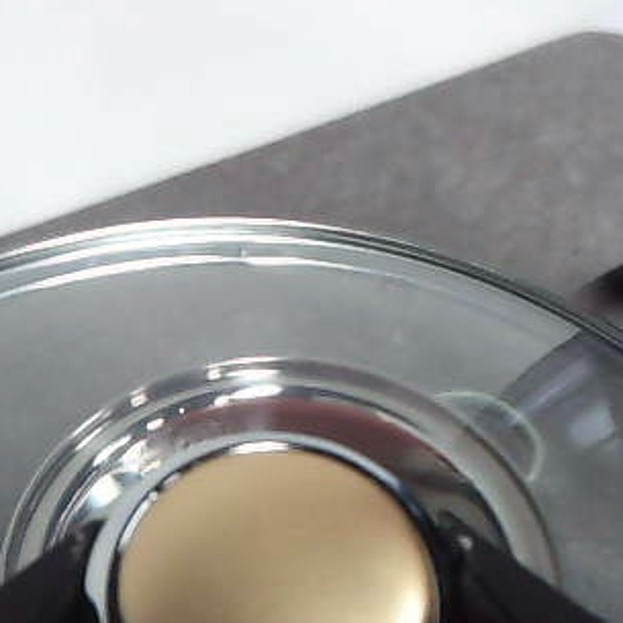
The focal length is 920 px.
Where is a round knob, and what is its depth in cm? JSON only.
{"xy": [276, 597], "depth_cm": 10.4}
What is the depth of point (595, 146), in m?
0.91
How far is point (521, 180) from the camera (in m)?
0.87
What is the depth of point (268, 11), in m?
0.84
